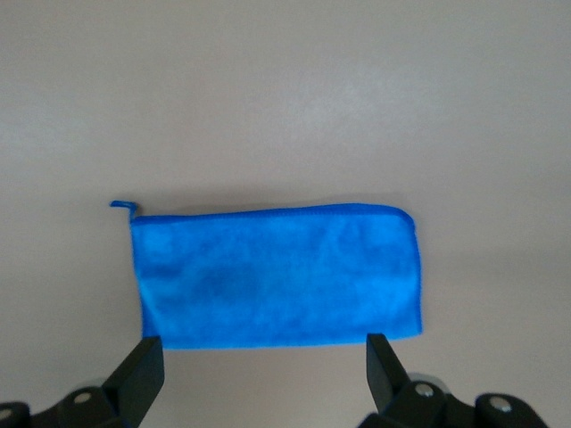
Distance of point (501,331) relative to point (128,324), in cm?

approx 40.1 centimeters

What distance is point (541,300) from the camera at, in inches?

It's 14.0 inches away.

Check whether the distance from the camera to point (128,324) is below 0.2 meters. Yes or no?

no

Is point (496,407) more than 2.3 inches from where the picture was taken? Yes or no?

yes

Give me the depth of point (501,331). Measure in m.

Looks like 0.363 meters.

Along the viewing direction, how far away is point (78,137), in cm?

Approximately 33.9 centimeters.

